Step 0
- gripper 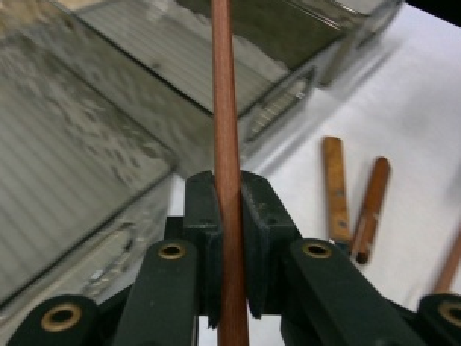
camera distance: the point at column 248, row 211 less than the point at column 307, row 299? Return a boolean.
False
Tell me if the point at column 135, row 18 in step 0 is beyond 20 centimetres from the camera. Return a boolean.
True
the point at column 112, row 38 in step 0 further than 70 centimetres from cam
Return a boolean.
False
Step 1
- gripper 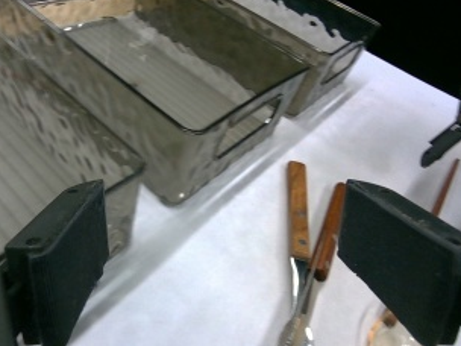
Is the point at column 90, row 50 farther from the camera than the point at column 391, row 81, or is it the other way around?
The point at column 391, row 81
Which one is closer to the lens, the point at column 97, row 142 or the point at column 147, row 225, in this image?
The point at column 97, row 142
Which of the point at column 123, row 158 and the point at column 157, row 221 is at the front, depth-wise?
The point at column 123, row 158
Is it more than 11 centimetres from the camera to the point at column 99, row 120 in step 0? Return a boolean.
True
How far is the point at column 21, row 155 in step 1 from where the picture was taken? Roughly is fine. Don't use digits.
Twenty-three centimetres
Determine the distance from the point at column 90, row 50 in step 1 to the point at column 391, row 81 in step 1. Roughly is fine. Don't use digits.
Forty-one centimetres
